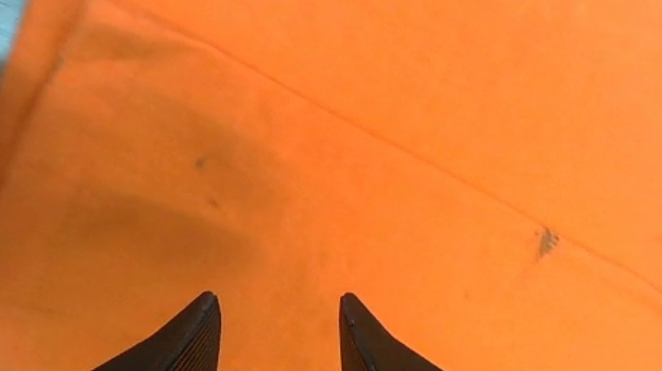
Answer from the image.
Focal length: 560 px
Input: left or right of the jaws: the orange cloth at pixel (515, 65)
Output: Right
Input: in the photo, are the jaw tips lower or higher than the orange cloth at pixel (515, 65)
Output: Lower
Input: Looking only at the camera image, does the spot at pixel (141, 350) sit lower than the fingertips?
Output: Yes
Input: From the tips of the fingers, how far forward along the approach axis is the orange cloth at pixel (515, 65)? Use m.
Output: 0.101 meters
